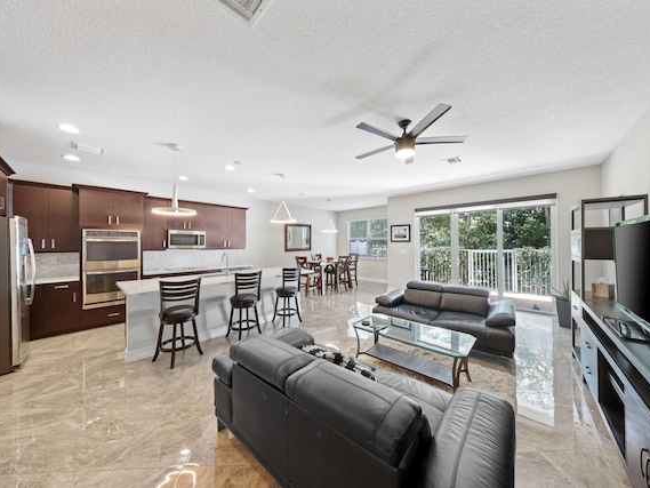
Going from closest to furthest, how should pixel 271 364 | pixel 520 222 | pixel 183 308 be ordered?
pixel 271 364
pixel 183 308
pixel 520 222

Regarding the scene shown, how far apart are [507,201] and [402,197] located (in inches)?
91.9

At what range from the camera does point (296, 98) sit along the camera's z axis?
2.29 metres

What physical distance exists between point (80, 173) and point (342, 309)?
527cm

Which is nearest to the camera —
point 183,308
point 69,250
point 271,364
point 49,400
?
point 271,364

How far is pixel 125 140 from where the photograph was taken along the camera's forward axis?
3199mm

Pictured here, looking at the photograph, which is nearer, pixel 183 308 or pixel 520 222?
pixel 183 308

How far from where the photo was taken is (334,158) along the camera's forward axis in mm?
3874

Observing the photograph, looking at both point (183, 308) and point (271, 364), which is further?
point (183, 308)

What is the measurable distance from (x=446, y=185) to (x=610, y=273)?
295 cm

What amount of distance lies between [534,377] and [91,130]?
5410mm

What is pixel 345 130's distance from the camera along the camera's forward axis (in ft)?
9.64

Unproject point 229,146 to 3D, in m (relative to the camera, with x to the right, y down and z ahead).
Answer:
(-1.25, -1.27, 3.42)

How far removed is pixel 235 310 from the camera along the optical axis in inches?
169

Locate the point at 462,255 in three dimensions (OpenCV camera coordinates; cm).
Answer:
(307, 25, 584)

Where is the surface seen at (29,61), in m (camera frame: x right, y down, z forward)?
(-2.05, -1.27, 1.82)

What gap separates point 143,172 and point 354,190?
4.20m

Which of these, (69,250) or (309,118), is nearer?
(309,118)

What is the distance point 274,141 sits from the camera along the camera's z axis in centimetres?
324

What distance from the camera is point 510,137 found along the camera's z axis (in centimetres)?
311

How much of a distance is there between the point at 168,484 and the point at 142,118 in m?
3.04

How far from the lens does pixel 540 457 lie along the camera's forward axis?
5.52ft

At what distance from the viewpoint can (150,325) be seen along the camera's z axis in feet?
10.7
